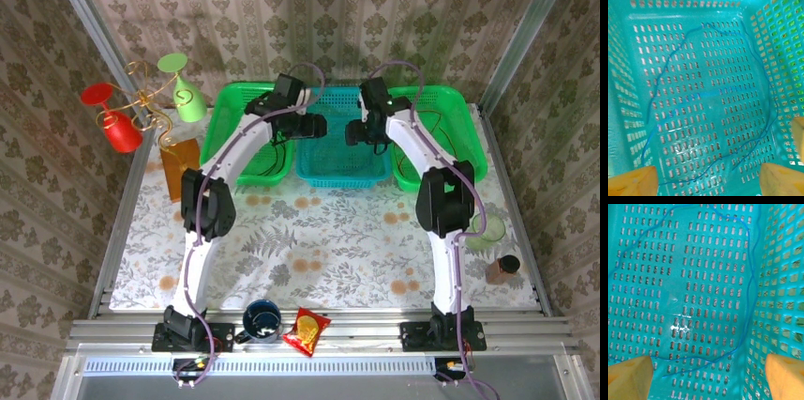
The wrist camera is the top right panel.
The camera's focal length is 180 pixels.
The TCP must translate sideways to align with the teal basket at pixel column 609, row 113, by 7.0 cm left.
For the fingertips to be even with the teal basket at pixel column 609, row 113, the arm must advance 4.0 cm.
